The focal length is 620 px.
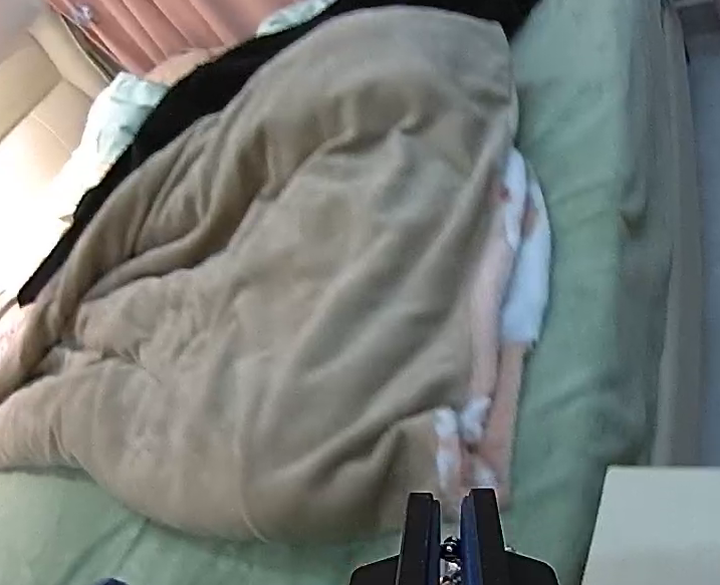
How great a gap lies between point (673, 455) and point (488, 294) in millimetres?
252

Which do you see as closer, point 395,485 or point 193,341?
point 395,485

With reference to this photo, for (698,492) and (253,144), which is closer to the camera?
(698,492)

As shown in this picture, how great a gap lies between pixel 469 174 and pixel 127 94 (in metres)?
0.86

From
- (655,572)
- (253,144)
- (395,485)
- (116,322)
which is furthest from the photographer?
(116,322)

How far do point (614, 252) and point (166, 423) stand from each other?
406 mm

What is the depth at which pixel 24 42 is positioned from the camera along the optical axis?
2.01 meters

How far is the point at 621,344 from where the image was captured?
1.382 ft

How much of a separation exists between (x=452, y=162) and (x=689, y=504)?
1.224 feet

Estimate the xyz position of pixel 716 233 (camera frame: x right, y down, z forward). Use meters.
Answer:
(0.613, -0.116, 0.946)

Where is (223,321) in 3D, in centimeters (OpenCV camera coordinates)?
(-12.8, 2.6, 57.0)

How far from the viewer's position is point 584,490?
0.34 m

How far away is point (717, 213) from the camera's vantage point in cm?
97.5

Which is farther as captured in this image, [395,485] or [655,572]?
[395,485]

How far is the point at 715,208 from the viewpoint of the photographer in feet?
3.23

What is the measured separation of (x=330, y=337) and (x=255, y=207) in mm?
272

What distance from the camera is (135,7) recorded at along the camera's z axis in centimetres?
193.0

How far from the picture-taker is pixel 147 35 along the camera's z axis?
2017 mm

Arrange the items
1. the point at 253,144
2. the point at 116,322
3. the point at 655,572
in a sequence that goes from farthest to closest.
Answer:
the point at 116,322
the point at 253,144
the point at 655,572

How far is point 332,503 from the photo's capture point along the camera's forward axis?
0.37 meters

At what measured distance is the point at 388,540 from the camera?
1.243ft

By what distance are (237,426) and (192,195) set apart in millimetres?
386

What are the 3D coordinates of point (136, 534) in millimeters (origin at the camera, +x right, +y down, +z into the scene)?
(-226, 228, 545)
